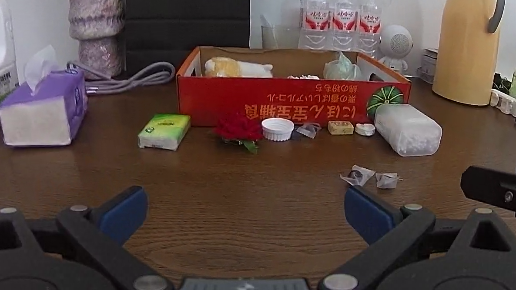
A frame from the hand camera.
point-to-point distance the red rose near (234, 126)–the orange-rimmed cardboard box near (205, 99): 6.9 cm
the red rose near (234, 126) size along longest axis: 5.2 cm
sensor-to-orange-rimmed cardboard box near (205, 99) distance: 41.7 cm
